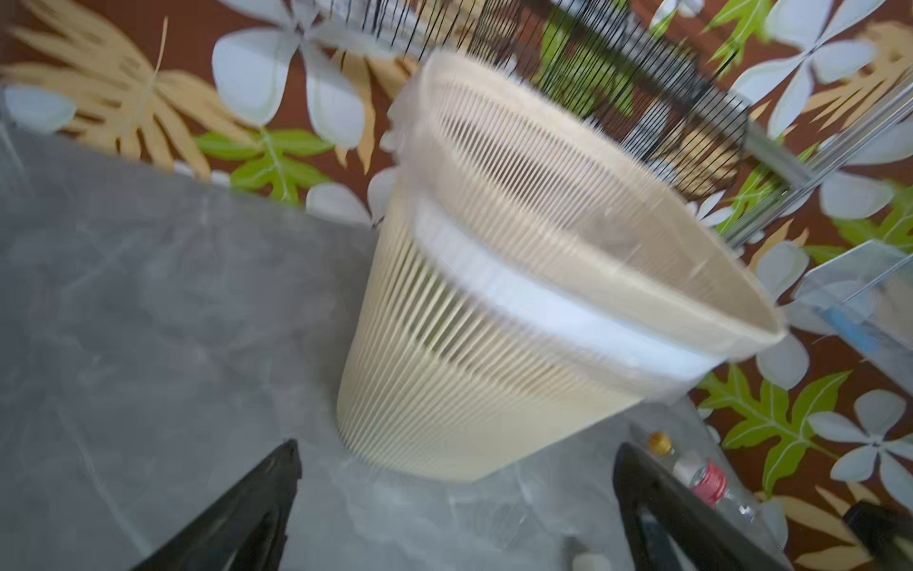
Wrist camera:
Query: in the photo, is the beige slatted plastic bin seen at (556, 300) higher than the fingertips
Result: yes
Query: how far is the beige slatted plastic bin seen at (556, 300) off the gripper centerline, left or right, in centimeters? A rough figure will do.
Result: right: 4
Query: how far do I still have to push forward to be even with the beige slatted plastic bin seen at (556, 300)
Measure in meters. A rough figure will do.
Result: 0.06
